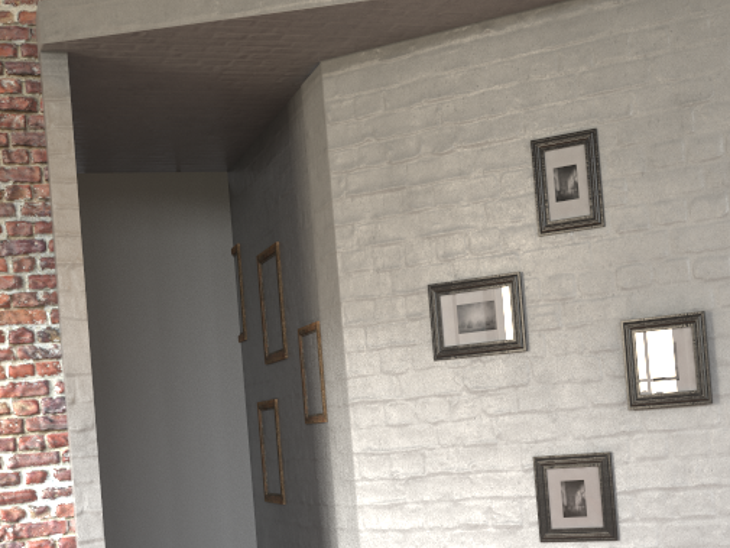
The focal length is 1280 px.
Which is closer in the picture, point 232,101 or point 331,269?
point 331,269

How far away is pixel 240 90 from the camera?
606 centimetres

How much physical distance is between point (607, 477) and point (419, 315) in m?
1.05

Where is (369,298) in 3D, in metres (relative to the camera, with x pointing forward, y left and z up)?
(5.45, -0.02, -0.11)

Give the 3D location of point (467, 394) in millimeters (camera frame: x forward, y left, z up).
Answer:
(5175, -417, -487)

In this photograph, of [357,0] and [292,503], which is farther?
[292,503]

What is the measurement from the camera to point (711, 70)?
4722 millimetres

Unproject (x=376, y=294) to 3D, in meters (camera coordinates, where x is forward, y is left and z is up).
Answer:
(5.43, -0.05, -0.09)

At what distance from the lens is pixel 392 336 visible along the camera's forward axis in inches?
212

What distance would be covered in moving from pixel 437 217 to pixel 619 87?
0.91m

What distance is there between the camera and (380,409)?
5391 millimetres

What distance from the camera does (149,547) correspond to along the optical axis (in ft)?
24.4

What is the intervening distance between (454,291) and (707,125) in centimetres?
120

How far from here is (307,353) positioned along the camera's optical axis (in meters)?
6.21

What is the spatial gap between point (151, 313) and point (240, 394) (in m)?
0.71

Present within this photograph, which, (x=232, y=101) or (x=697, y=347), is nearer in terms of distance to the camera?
(x=697, y=347)

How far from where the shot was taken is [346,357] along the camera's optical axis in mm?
5496

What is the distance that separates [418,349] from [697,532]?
138cm

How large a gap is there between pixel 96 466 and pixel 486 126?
2060mm

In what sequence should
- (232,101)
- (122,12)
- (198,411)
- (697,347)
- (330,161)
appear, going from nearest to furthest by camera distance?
(697,347), (122,12), (330,161), (232,101), (198,411)

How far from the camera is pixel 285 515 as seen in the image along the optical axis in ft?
22.4

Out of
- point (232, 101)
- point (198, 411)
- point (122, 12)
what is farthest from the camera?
point (198, 411)

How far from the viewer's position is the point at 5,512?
5110 mm
